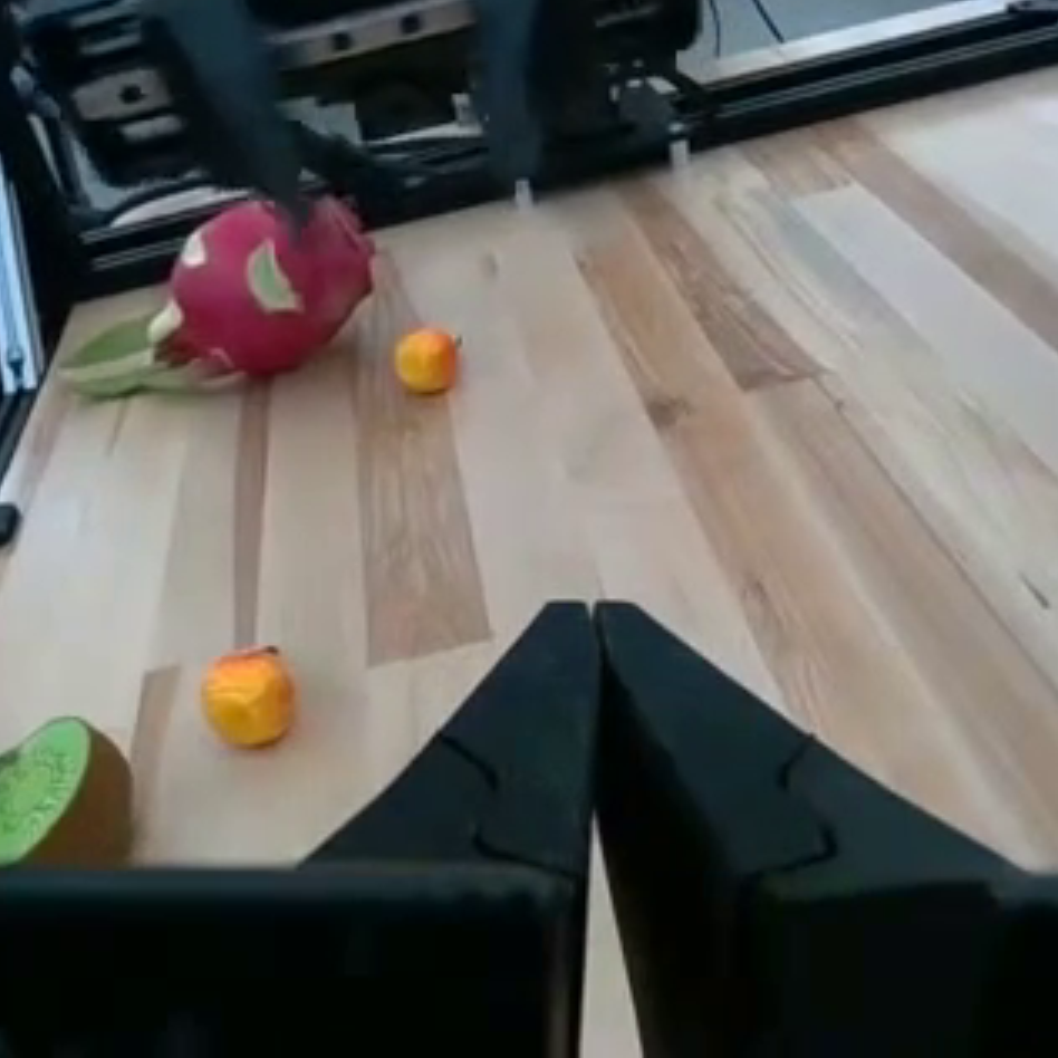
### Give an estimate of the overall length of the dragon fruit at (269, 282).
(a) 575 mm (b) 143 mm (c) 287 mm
b

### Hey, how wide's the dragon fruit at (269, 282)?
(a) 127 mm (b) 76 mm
b

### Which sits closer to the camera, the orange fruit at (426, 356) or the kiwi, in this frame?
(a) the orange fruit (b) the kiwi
b

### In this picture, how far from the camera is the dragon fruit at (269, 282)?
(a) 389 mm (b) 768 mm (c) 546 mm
c

